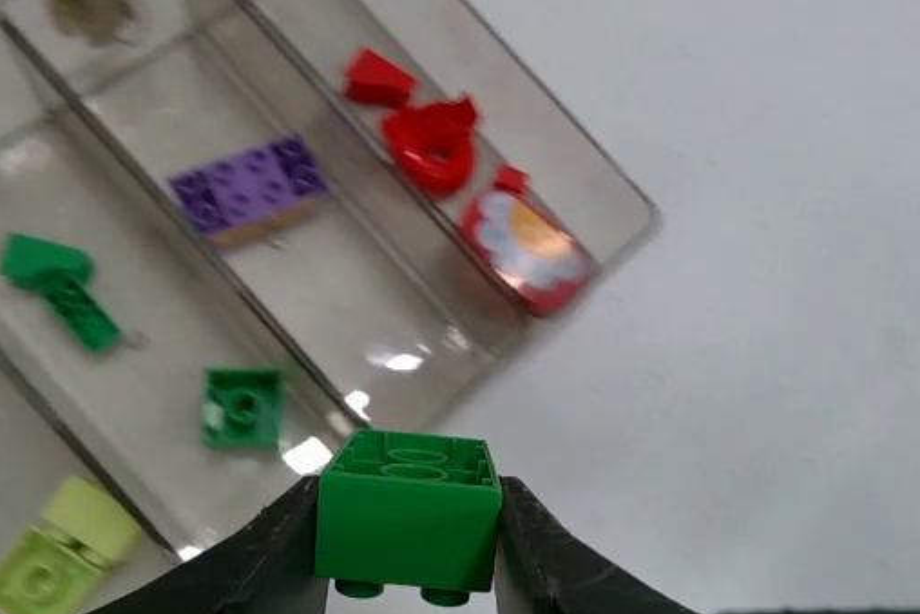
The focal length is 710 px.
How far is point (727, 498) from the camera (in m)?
0.349
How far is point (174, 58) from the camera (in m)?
0.336
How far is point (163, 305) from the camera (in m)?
0.314
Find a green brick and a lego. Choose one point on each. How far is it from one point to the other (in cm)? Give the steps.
Green brick: at (29, 259), depth ≈ 29.0 cm
Lego: at (243, 399), depth ≈ 29.5 cm
Difference in the image plane ≈ 10.5 cm
Depth difference = 29.5 - 29.0 = 0.5 cm
Straight-line distance = sqrt(difference in the image plane^2 + depth difference^2) = sqrt(10.5^2 + 0.5^2) = 10.5 cm
